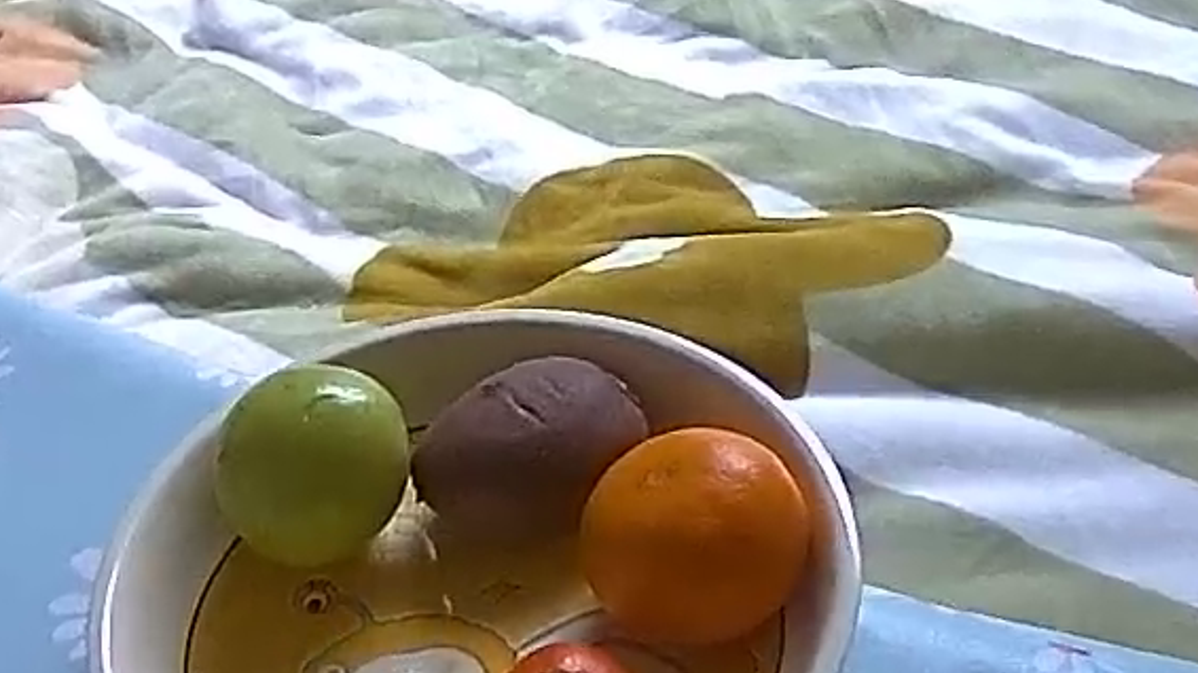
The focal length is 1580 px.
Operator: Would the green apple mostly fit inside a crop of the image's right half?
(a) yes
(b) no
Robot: b
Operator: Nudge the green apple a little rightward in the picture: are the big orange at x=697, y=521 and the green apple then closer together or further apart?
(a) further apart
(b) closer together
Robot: b
